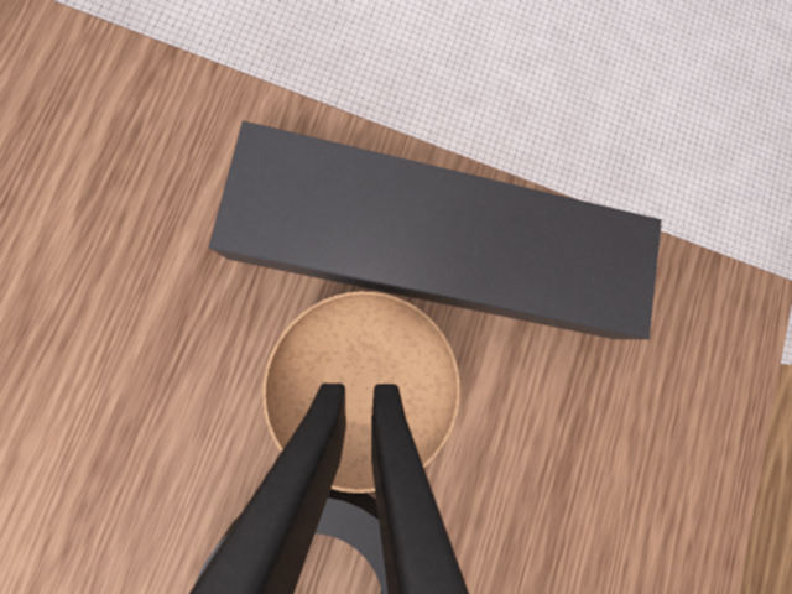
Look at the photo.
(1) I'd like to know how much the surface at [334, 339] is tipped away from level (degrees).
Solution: 23°
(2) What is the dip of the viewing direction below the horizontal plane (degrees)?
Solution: 81°
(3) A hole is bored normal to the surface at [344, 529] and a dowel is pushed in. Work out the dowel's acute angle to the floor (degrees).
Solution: 90°
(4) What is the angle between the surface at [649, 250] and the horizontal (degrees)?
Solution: 0°
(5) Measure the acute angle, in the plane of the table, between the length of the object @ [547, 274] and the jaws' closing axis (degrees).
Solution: 10°
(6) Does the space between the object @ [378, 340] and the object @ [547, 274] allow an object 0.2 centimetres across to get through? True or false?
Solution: True
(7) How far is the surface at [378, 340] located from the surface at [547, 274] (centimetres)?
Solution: 10.2 centimetres
